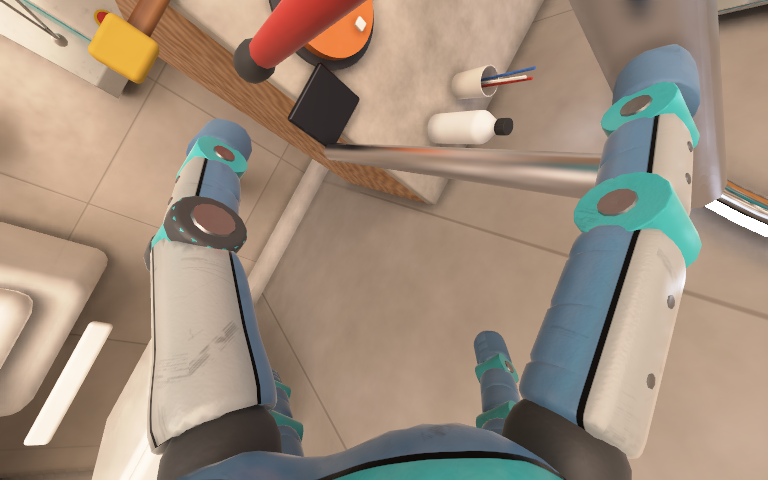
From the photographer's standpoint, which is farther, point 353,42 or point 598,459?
point 353,42

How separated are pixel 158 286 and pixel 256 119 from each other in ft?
3.302

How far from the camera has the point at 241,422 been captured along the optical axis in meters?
0.041

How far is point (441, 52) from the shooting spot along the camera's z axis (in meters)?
0.665

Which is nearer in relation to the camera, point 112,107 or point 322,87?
point 322,87

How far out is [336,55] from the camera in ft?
1.674

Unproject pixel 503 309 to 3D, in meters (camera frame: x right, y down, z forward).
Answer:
(0.228, 0.132, 0.555)

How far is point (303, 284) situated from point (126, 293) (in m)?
0.735

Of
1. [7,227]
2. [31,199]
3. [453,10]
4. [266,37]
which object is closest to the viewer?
[266,37]

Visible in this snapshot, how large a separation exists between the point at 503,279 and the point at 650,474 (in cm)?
31.7

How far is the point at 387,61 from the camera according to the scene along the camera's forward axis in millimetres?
599

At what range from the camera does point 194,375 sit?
4.2 centimetres

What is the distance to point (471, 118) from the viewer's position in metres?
0.594

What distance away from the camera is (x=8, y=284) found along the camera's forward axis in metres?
0.733

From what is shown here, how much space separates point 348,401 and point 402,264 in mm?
374

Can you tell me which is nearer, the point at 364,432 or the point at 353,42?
the point at 353,42

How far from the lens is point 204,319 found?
0.155 feet

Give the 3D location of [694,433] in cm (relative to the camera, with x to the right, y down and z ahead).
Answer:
(36.6, 22.8, 34.3)

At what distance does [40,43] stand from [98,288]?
0.813 m

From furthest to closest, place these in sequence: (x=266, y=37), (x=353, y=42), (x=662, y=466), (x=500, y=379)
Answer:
(x=353, y=42), (x=662, y=466), (x=266, y=37), (x=500, y=379)

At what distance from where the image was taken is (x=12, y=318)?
0.692 meters

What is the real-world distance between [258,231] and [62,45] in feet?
2.713

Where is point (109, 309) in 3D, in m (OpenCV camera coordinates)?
(-1.097, 0.278, 1.163)
